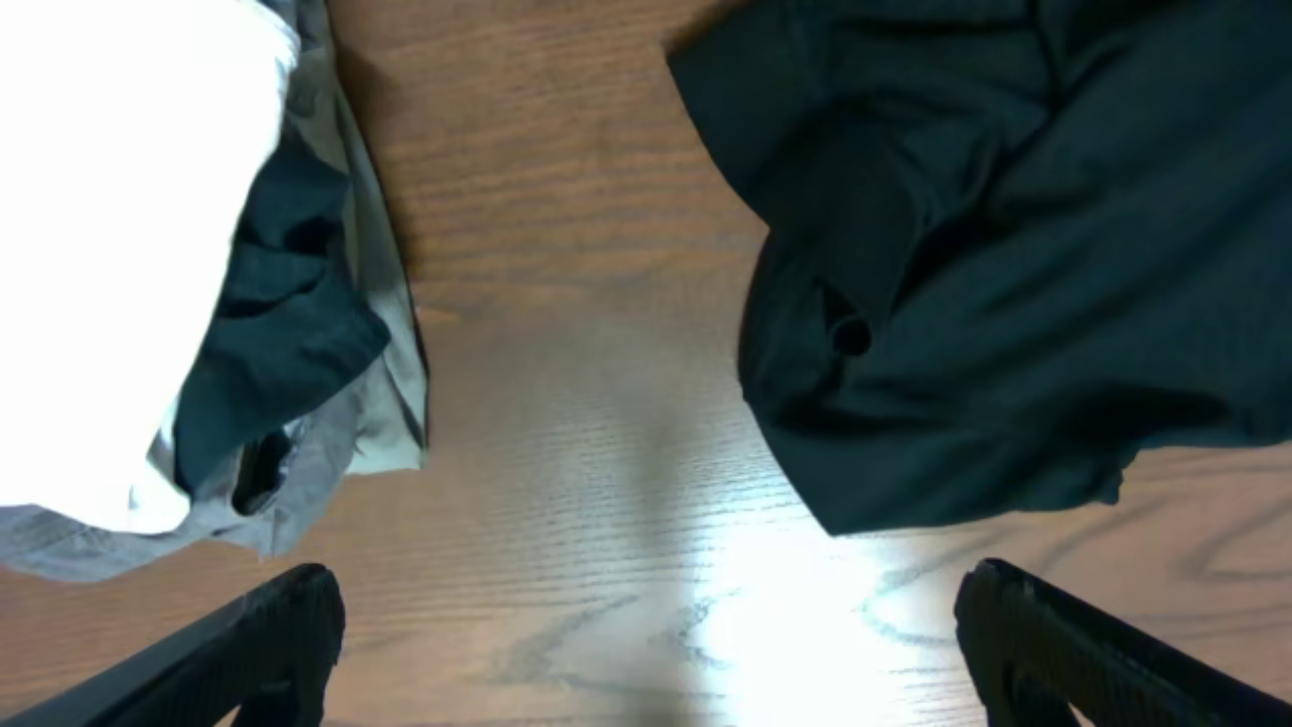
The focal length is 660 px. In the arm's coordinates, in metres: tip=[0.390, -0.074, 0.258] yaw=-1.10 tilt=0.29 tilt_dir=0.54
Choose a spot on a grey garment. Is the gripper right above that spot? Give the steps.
Grey garment: pixel (55, 548)
Where the gripper would land: (657, 342)
Offset right in the picture ≈ -0.288 m
Offset up in the picture ≈ -0.096 m
Picture right, in the arm's axes = (cos(yaw), sin(yaw)) = (cos(-1.10), sin(-1.10)) = (0.454, -0.891)
Picture up, in the arm's axes = (-sin(yaw), cos(yaw)) = (0.891, 0.454)
Move = offset right × picture right + offset up × picture up = -0.288 × (0.454, -0.891) + (-0.096) × (0.891, 0.454) = (-0.216, 0.213) m
Goal = tip + move = (0.390, -0.074) + (-0.216, 0.213) = (0.174, 0.139) m
Length of the move = √((-0.216)² + 0.213²) = 0.303 m
Lined up (within 0.02 m)? 0.303 ≥ 0.02, so no
